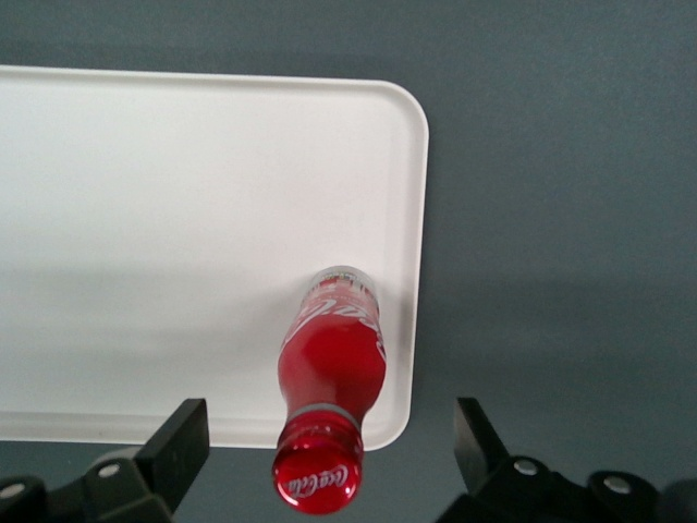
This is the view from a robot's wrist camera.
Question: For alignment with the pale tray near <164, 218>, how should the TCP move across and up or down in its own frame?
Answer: left 0.123m, up 0.065m

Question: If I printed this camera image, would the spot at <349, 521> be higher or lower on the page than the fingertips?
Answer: lower

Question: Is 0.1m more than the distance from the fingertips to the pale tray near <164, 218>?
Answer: no

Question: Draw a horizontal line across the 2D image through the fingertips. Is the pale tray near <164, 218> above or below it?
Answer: above

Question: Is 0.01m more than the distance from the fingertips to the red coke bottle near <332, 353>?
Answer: no

